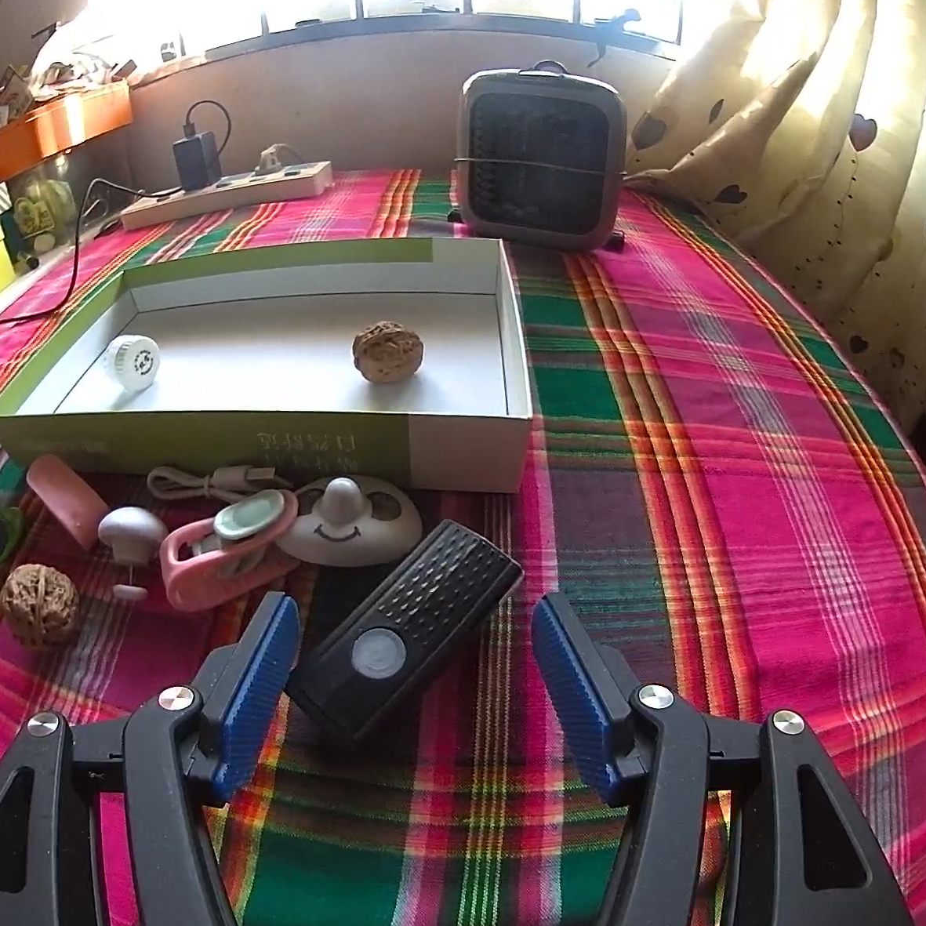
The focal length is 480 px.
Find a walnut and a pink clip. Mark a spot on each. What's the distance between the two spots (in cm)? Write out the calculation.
Walnut: at (385, 352), depth ≈ 19.1 cm
Pink clip: at (207, 579), depth ≈ 13.2 cm
Difference across the image ≈ 9.5 cm
Depth difference = 19.1 - 13.2 = 5.9 cm
Total distance = √(difference across the image² + depth difference²) = √(9.5² + 5.9²) = 11.2 cm
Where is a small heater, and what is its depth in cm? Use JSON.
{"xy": [542, 136], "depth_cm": 24.9}
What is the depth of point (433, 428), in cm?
14.5
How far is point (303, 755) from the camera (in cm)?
11.1
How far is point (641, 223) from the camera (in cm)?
37.6
